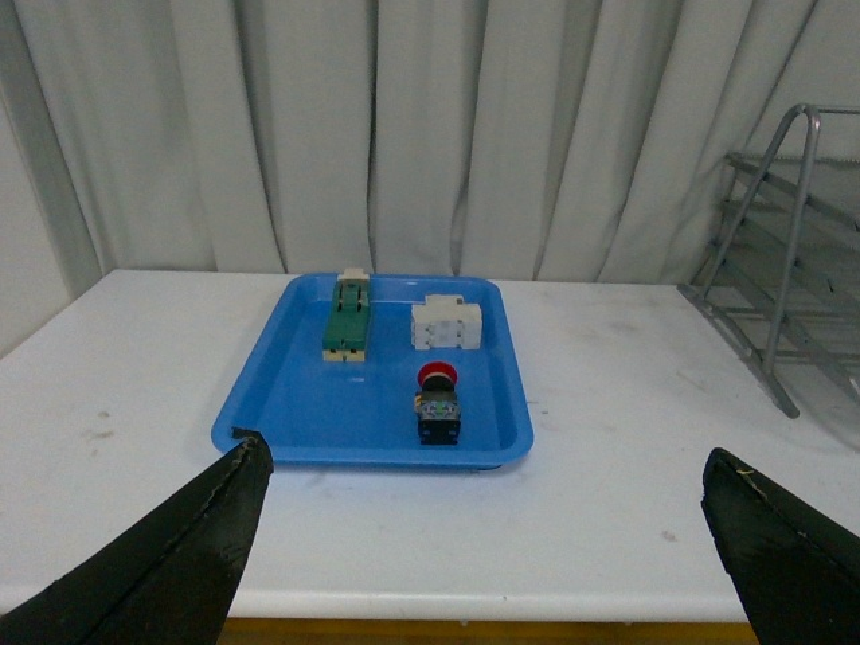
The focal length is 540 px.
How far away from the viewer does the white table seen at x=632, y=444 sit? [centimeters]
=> about 47.9 cm
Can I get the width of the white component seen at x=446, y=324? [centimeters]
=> about 7.3 cm
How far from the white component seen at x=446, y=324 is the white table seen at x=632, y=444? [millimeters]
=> about 216 mm
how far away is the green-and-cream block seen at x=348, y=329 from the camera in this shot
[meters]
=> about 0.559 m
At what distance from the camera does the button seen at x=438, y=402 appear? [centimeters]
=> about 46.0 cm
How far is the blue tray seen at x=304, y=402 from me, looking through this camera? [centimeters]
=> about 50.4 cm
